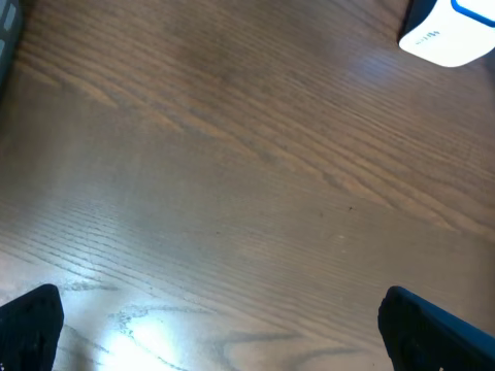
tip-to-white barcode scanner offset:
right: 25.2 centimeters, then up: 6.4 centimeters, then forward: 32.0 centimeters
